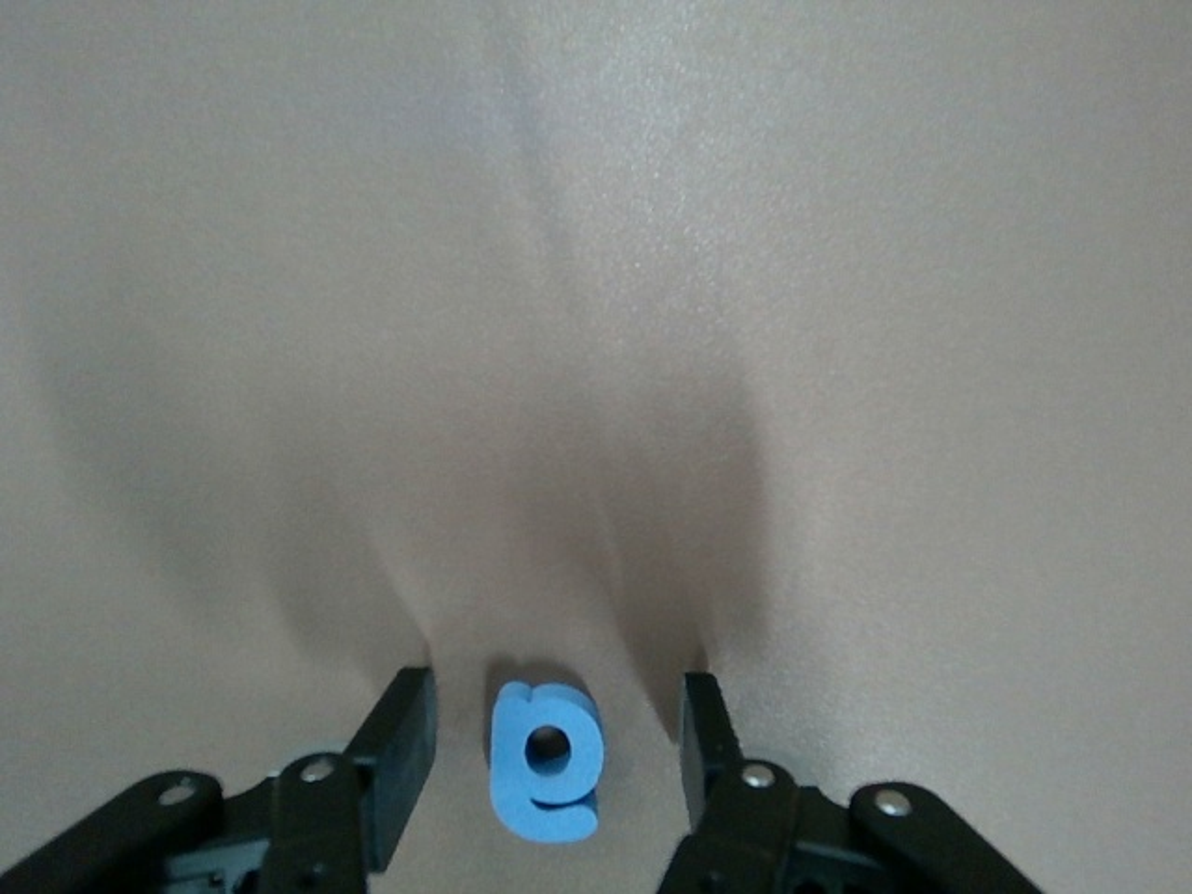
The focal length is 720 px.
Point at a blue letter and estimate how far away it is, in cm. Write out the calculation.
Location: (544, 792)
Edge pixels: (544, 842), (549, 684)
Apparent size = sqrt((549 - 544)^2 + (842 - 684)^2) = 158 px
Physical size ≈ 3.4 cm
Depth = focal length * physical size / apparent size = 720 * 3.4 / 158 = 15.5 cm
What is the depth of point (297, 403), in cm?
14.9
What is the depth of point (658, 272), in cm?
14.5
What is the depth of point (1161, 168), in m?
0.140
